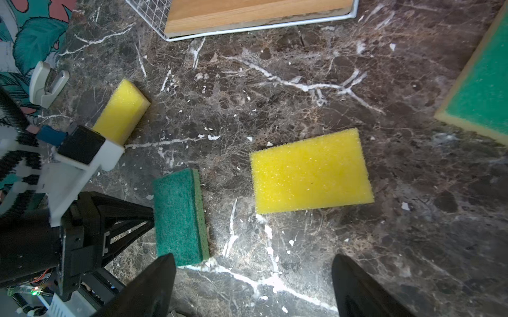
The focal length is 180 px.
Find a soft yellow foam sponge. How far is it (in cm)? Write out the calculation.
Location: (307, 174)
Edge pixels: (253, 177), (365, 165)
Apparent size = sqrt((365 - 253)**2 + (177 - 165)**2) = 113 px
Physical size ~ 11.2 cm
Distance = focal length * physical size / apparent size = 180 * 11.2 / 113 = 17.8 cm
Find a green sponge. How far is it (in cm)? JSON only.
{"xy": [180, 229], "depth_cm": 23.4}
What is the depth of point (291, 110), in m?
0.22
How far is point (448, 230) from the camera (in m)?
0.16
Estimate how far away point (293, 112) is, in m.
0.22
